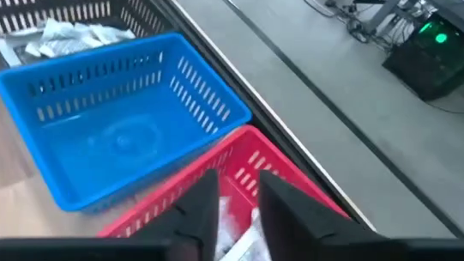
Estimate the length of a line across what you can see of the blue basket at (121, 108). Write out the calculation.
Actual span ≈ 15.3 cm
Edges: (30, 151), (204, 62)
Apparent span = sqrt((204 - 30)^2 + (151 - 62)^2) = 195 px
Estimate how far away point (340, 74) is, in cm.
213.0
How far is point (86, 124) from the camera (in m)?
0.25
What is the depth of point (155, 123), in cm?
26.7
